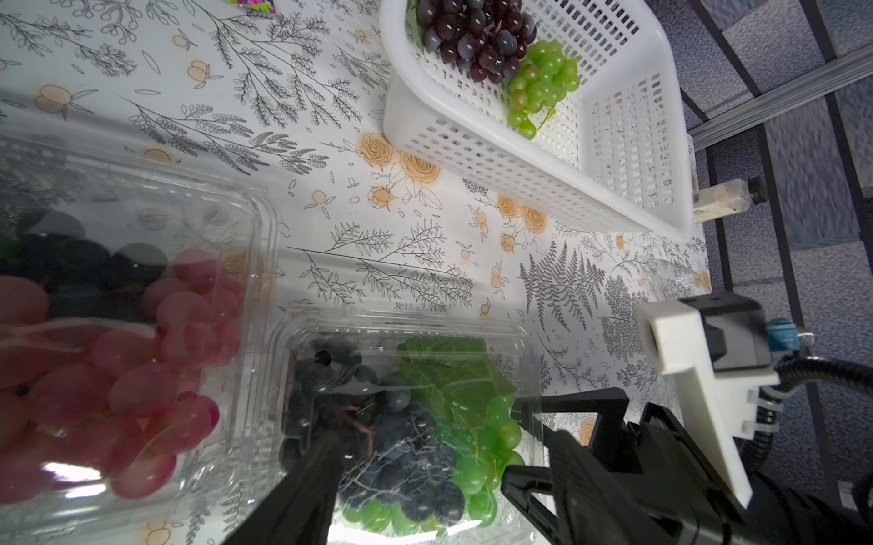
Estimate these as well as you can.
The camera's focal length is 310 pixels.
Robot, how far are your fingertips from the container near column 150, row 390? 11.0cm
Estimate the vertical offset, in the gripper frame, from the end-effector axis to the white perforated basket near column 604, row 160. 3.0cm up
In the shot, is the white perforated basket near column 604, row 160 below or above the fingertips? above
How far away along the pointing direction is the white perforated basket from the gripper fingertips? 34.4cm
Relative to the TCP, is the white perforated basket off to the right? yes
